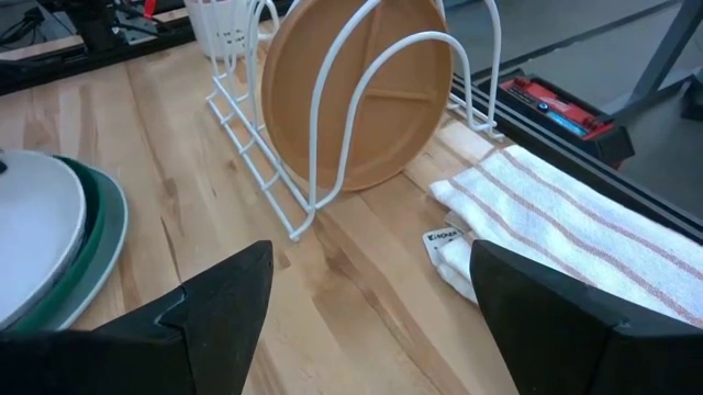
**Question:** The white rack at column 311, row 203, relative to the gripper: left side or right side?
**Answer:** Left

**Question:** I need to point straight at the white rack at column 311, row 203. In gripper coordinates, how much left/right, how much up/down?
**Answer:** Left 4.4 cm and down 5.8 cm

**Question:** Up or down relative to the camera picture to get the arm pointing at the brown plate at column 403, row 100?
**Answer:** Up

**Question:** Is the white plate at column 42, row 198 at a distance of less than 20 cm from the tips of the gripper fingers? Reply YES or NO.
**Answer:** NO

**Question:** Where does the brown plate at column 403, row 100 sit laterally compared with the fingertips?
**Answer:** Right 3.8 cm

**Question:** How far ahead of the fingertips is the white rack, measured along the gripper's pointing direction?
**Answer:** Approximately 18.6 cm

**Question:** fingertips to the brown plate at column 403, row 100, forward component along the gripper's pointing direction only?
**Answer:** Approximately 24.5 cm

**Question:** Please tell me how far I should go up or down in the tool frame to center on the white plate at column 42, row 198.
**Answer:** Down 6.2 cm

